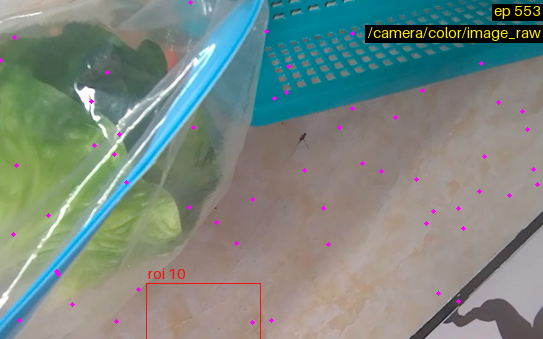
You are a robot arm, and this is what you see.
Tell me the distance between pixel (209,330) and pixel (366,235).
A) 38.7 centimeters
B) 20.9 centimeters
B) 20.9 centimeters
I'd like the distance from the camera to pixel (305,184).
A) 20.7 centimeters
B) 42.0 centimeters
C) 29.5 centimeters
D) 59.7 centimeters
B) 42.0 centimeters
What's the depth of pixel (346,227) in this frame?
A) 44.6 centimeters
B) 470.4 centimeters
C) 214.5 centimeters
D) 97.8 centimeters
A) 44.6 centimeters
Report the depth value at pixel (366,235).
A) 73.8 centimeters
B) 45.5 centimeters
B) 45.5 centimeters
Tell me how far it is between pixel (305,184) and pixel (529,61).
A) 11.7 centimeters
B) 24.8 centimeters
B) 24.8 centimeters
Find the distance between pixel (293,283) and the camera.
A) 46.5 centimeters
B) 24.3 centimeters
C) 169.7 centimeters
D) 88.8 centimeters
A) 46.5 centimeters
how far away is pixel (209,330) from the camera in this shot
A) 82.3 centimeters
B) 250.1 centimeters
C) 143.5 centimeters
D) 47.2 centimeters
D) 47.2 centimeters
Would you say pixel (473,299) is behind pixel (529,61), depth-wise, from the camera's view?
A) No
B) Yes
B) Yes
